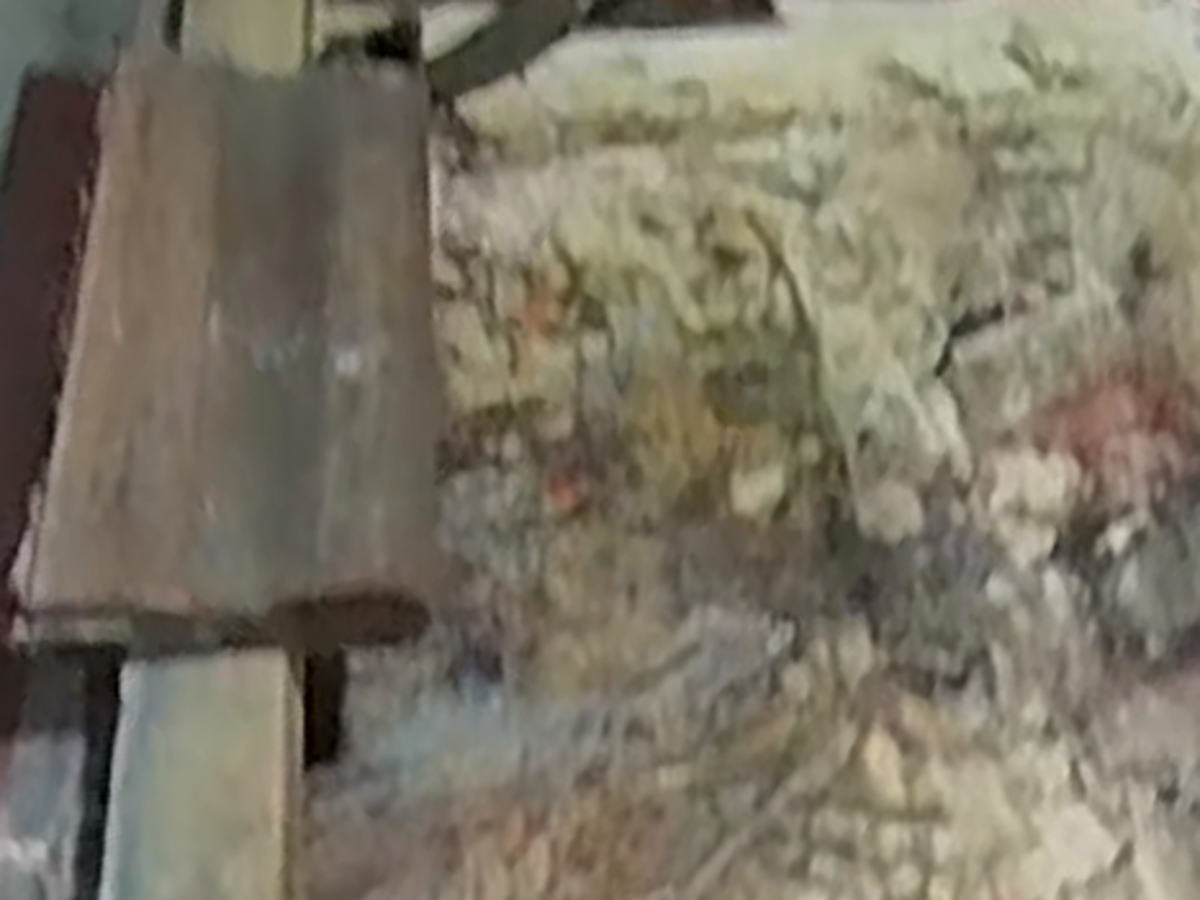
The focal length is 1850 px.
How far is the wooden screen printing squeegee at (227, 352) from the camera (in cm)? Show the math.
Edges: (190, 57), (190, 651)
True span ≈ 15.0 cm
Span in the image = 651 − 57 = 594 px
Distance from the camera = focal length × true span ÷ span in the image = 1850 × 15.0 ÷ 594 = 46.7 cm
